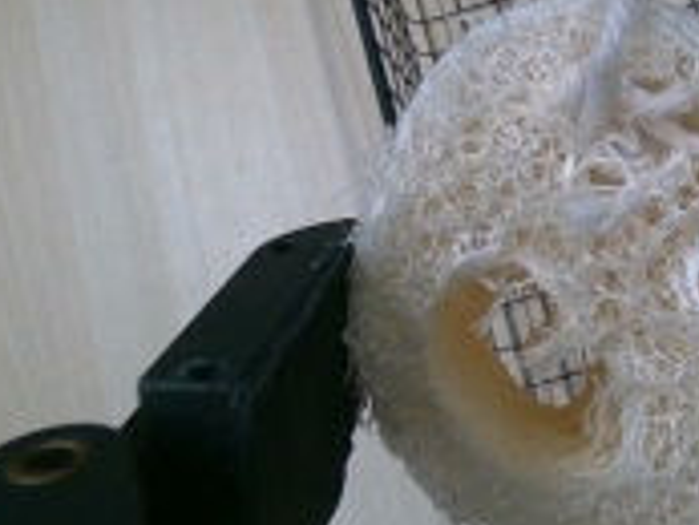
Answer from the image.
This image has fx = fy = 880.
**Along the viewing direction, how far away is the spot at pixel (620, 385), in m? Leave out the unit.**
0.08

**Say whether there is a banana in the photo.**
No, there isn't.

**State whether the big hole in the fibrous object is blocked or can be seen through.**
The hole is open enough to see through to the wire mesh behind it.

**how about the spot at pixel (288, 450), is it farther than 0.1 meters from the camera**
No

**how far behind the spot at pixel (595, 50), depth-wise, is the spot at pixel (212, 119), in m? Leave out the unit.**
0.26

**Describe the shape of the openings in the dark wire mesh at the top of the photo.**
The openings in the mesh are roughly four-sided, like small squares.

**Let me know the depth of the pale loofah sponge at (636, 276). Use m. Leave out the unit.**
0.07

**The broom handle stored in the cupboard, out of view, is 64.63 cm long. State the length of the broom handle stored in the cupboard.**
The broom handle is 64.63 cm long.

